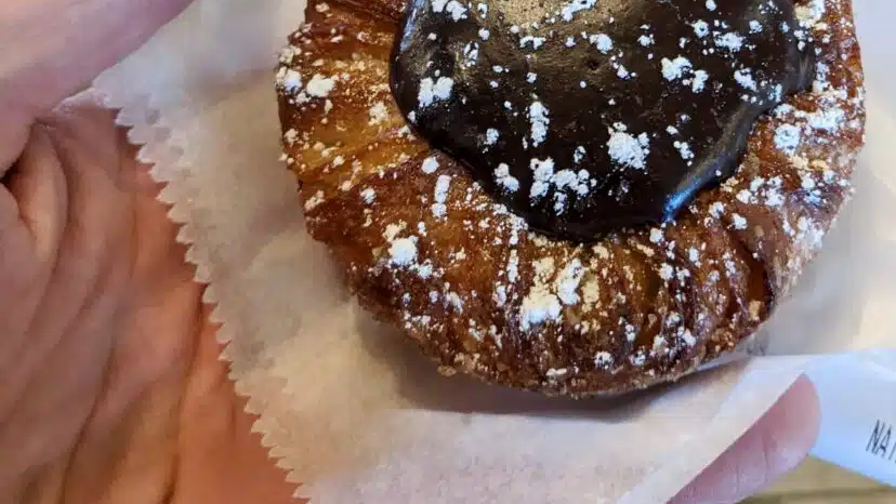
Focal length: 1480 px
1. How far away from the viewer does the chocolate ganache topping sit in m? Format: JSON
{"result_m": 0.245}
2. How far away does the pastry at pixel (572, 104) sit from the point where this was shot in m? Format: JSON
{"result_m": 0.243}
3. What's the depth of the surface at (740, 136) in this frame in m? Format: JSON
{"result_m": 0.246}
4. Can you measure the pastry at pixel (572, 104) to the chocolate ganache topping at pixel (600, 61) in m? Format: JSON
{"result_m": 0.009}
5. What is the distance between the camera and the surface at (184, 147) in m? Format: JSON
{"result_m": 0.274}
